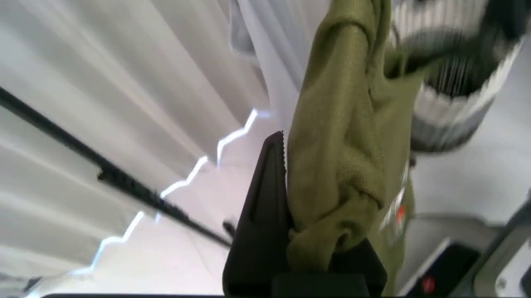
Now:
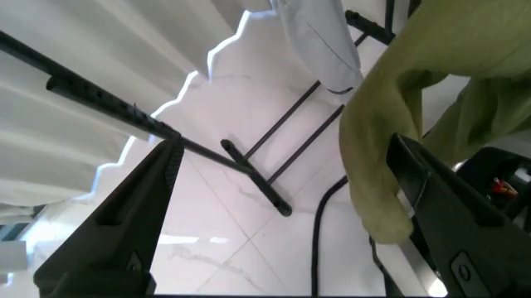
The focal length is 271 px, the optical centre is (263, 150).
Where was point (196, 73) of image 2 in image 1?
[206, 159]
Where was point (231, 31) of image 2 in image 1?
[238, 124]
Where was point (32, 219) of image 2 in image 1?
[24, 293]
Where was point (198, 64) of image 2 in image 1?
[209, 151]
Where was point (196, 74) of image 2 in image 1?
[206, 160]
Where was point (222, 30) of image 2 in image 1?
[231, 123]
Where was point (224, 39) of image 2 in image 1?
[233, 131]
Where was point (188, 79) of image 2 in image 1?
[198, 164]
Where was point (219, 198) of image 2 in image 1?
[215, 281]
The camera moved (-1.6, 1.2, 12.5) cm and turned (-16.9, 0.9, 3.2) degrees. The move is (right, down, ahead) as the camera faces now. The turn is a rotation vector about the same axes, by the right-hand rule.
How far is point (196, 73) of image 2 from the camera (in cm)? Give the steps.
Same point in image 1: (206, 159)
Lens distortion: small
With the camera's turn undone = (206, 159) rotated by (16.9, -0.9, -3.2) degrees = (198, 81)
Disparity in y = 81 - 73 = 8 px, too small to triangulate
Depth ≈ 127.7 cm
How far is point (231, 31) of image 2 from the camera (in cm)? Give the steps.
Same point in image 1: (238, 124)
Lens distortion: small
With the camera's turn undone = (238, 124) rotated by (16.9, -0.9, -3.2) degrees = (228, 40)
Disparity in y = 40 - 31 = 9 px, too small to triangulate
Depth ≈ 125.5 cm
